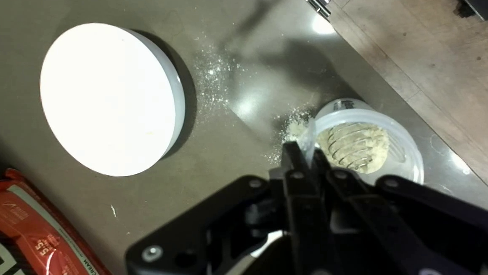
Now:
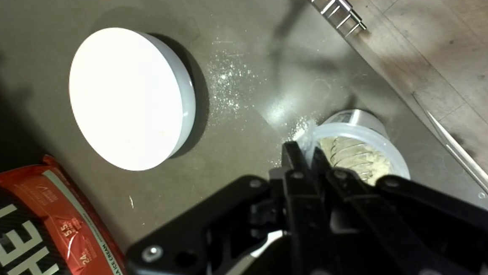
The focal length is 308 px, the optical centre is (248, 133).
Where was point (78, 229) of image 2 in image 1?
[55, 246]
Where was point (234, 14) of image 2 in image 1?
[220, 7]
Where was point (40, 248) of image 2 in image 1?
[14, 271]
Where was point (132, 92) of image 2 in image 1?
[113, 92]
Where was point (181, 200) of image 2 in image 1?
[170, 204]
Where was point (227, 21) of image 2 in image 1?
[213, 14]
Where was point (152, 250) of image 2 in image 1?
on the gripper
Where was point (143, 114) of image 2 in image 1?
[127, 115]
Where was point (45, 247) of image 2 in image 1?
[20, 270]
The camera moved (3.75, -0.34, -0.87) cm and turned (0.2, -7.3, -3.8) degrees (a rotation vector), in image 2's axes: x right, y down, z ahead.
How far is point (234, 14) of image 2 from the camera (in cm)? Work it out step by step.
Match in image 1: (220, 7)
Lens distortion: small
With the camera's turn undone = (220, 7) rotated by (-0.2, 7.3, 3.8) degrees = (268, 8)
Disparity in x = 268 - 234 = 34 px
Pixels from centre = 268 - 248 = 20 px
Depth = (focal length * move right - pixels from centre * move ahead) / disparity = (308 * 3.75 - 20 * (-0.87)) / 34 = (1155 - (-17.4)) / 34 = 1172.4 / 34 = 34.5 cm
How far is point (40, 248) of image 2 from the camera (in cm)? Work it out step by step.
Match in image 1: (14, 271)
Lens distortion: small
With the camera's turn undone = (14, 271) rotated by (-0.2, 7.3, 3.8) degrees = (63, 247)
Disparity in x = 63 - 40 = 23 px
Pixels from centre = 63 - 248 = -185 px
Depth = (focal length * move right - pixels from centre * move ahead) / disparity = (308 * 3.75 - (-185) * (-0.87)) / 23 = (1155 - 160.95) / 23 = 994.05 / 23 = 43.2 cm
